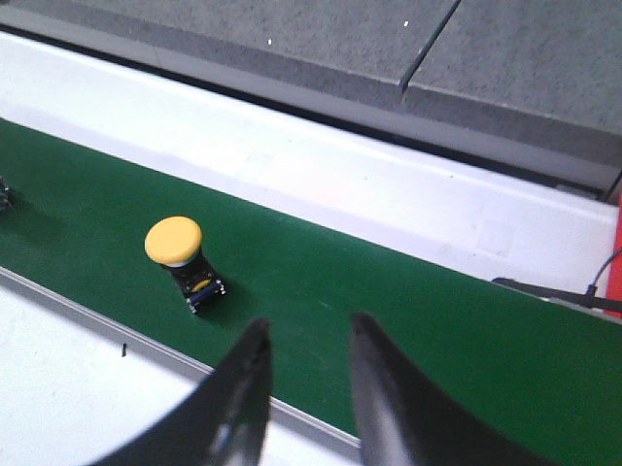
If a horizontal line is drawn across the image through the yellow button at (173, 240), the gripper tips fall below it.
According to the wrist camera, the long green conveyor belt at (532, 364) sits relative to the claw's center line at 13.5 cm down.
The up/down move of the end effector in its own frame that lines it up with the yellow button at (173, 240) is 5.5 cm down.
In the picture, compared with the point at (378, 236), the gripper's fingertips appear lower.
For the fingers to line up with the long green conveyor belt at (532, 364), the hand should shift 14.7 cm to the right.
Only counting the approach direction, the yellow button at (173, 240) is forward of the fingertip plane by 20.1 cm.
